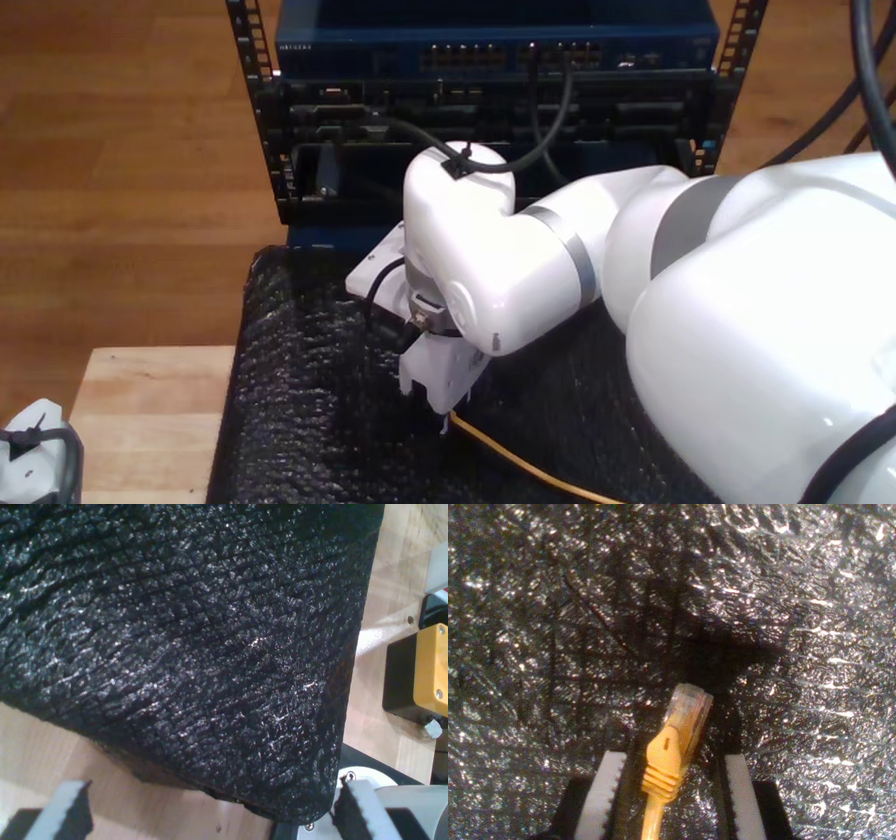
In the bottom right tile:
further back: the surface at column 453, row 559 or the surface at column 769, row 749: surface at column 769, row 749
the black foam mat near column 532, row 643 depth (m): 0.13
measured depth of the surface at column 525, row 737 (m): 0.14
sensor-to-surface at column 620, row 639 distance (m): 0.13
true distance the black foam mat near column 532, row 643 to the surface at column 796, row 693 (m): 0.08
